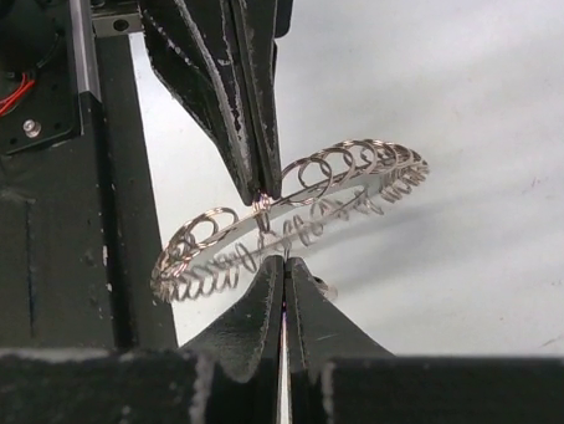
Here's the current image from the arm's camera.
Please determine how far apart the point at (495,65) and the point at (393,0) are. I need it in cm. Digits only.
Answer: 9.8
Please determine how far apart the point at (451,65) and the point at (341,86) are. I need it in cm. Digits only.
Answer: 8.2
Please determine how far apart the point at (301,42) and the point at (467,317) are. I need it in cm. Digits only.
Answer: 24.1
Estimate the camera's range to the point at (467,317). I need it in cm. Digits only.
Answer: 29.1
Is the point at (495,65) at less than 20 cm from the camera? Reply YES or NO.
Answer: NO
